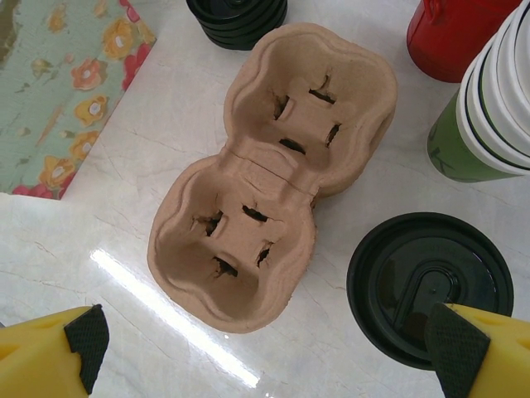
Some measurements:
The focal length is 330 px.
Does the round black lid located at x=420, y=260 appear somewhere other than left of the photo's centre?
yes

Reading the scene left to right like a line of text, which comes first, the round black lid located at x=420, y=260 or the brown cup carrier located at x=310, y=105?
the brown cup carrier

